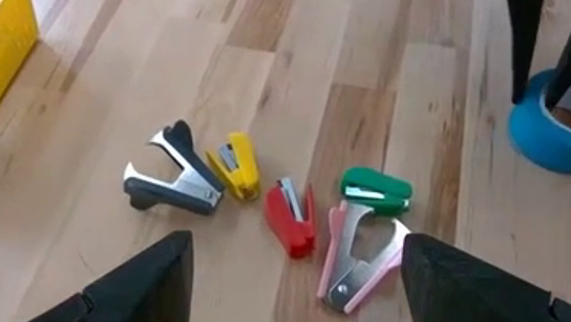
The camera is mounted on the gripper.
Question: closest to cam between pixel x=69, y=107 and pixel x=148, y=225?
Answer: pixel x=148, y=225

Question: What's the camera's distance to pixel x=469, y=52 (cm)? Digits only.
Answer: 35.6

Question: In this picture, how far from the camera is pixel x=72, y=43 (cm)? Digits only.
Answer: 36.8

